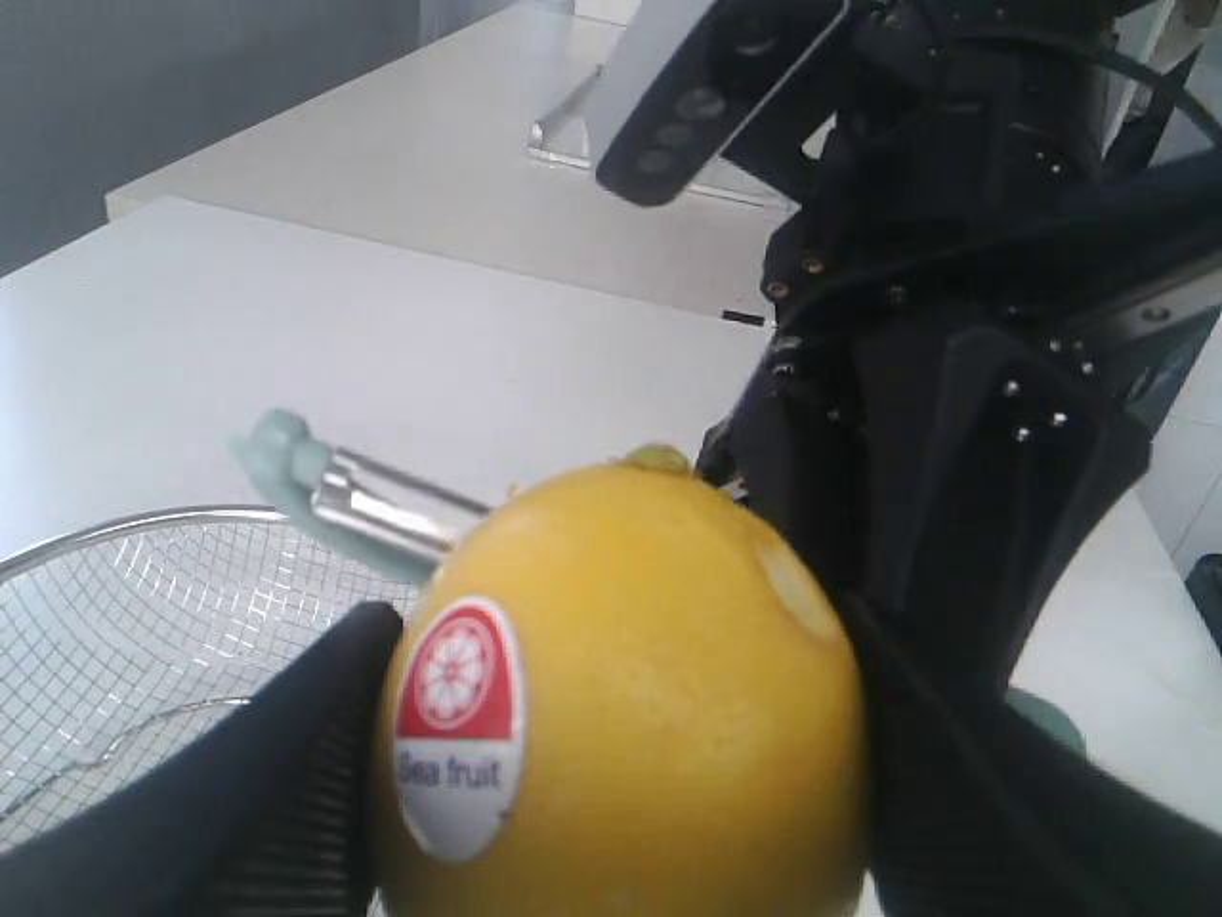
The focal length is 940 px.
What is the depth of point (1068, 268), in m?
0.164
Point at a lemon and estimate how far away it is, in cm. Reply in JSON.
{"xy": [631, 707], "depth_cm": 8.4}
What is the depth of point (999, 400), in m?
0.162
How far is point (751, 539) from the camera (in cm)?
10.0
